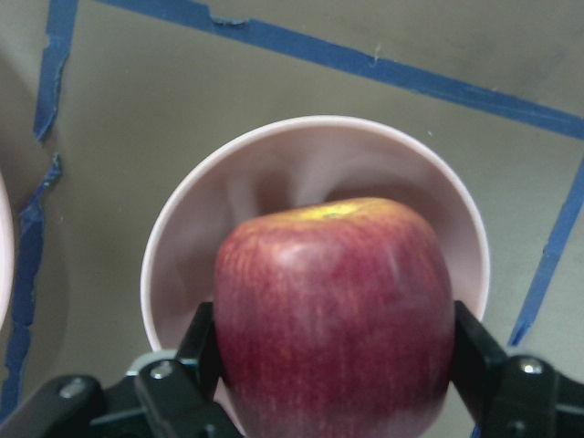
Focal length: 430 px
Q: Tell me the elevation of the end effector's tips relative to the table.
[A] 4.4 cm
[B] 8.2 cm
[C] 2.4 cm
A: [A]
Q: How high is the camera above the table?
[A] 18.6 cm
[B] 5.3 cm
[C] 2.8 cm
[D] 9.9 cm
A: [A]
